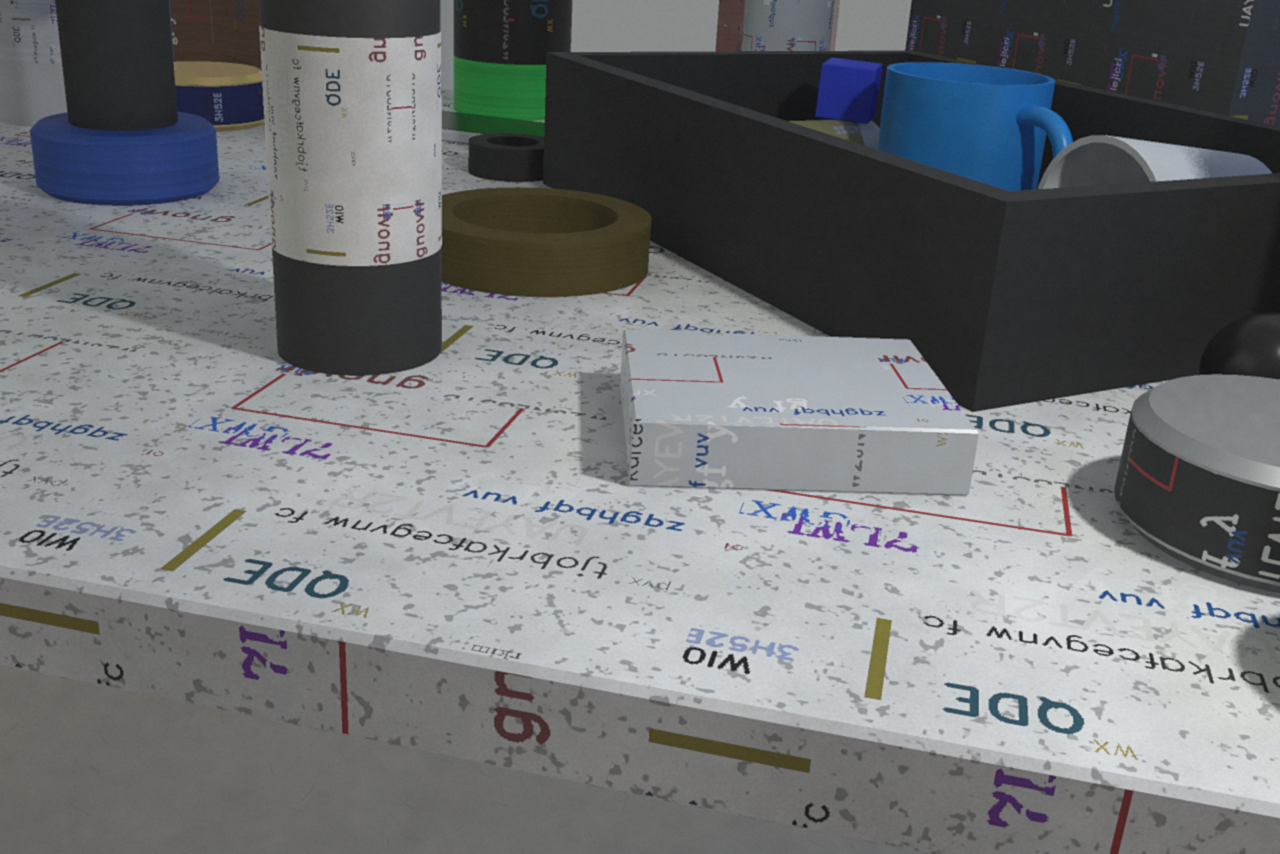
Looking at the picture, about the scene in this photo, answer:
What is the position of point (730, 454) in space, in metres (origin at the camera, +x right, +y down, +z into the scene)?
(0.027, 0.008, 0.386)

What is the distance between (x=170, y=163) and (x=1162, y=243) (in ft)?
1.56

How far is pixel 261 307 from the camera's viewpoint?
0.53 m

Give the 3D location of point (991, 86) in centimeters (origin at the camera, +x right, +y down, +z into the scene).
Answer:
(17.6, -17.0, 65.6)

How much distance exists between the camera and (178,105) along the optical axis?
2.781ft

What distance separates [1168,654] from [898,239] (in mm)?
212

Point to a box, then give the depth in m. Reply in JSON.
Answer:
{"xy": [790, 415], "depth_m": 0.391}

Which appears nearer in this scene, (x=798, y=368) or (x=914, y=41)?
(x=798, y=368)

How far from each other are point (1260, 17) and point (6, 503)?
620mm

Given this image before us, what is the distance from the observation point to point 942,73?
735 millimetres

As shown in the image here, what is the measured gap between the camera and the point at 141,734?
56.65 inches

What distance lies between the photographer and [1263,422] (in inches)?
14.51

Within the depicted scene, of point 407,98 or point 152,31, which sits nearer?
point 407,98

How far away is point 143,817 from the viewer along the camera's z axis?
1315mm

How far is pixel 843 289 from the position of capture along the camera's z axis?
0.52 m

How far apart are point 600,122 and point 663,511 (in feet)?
1.21

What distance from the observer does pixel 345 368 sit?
0.46 metres

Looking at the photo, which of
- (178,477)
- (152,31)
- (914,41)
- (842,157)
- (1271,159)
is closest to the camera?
(178,477)
